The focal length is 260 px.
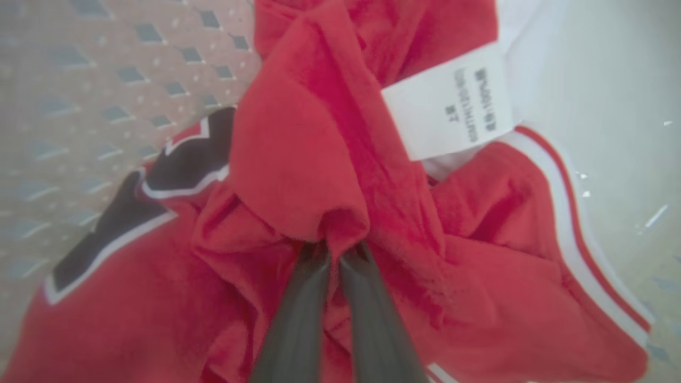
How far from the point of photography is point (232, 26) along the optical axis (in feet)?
0.36

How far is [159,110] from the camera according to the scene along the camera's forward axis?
10.4 centimetres

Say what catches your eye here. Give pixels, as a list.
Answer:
- white label [453, 106]
- red clothing [298, 160]

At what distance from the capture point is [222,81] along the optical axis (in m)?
0.12
